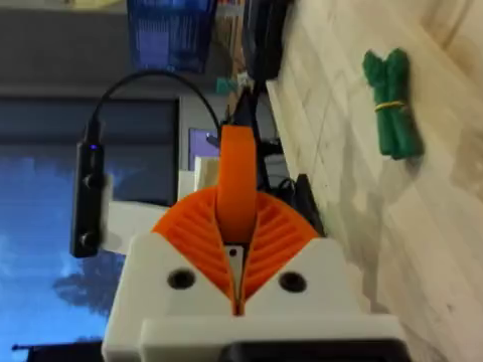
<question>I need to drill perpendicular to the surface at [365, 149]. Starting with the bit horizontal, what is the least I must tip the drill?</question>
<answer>Roughly 90°</answer>
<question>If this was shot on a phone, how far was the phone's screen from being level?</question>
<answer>Roughly 81°</answer>
